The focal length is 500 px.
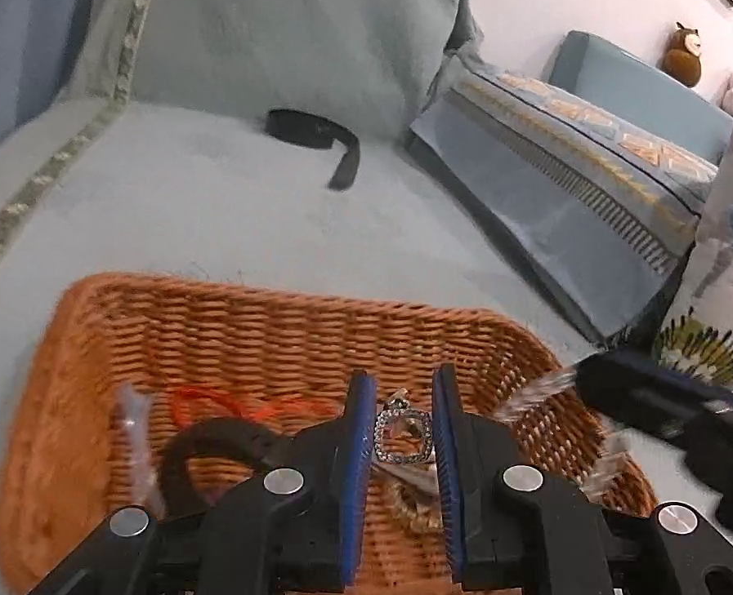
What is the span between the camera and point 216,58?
88.9 centimetres

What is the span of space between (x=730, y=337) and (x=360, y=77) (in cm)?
86.3

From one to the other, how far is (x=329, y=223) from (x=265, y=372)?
1.026 ft

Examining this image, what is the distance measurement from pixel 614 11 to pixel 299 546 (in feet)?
5.353

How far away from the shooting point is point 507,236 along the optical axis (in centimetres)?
71.7

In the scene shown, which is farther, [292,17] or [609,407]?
[292,17]

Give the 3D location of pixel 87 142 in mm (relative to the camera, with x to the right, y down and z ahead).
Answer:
(-397, -208, 603)

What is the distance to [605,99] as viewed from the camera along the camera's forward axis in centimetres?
121.8

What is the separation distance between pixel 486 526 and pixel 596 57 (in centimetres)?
142.8

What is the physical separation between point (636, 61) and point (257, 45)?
1068 mm

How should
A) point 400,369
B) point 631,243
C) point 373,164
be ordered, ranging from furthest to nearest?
point 373,164 → point 631,243 → point 400,369

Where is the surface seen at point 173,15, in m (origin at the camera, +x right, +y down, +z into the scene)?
(-0.395, -0.548, 0.832)

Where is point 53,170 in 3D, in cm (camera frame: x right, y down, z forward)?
(-37.5, -14.2, 49.9)

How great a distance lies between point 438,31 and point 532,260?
672mm

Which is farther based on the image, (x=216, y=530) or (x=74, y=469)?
(x=74, y=469)

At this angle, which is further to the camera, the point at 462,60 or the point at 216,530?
the point at 462,60

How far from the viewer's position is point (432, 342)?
12.60 inches

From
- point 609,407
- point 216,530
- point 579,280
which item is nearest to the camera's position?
point 216,530

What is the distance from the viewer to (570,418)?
27.2 cm

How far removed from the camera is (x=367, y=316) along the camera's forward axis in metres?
0.303

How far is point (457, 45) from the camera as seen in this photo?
1.065 meters

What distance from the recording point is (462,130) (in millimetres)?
910

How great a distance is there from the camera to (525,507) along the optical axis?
0.072 meters
